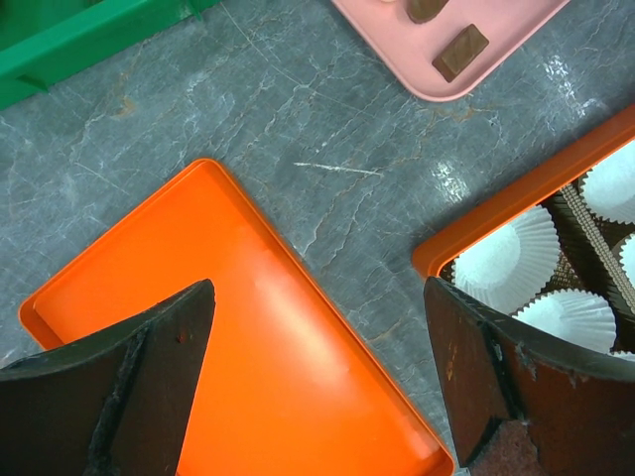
Tell me if the chocolate located at column 466, row 47 is wider than 0.84 centimetres. Write 1 for yes and 0 for no. 1
Which has the larger depth value, the chocolate located at column 466, row 47 or the orange tray located at column 294, row 399? The orange tray
What's the range from the camera to the pink tray located at column 407, row 45? ~28.2 centimetres
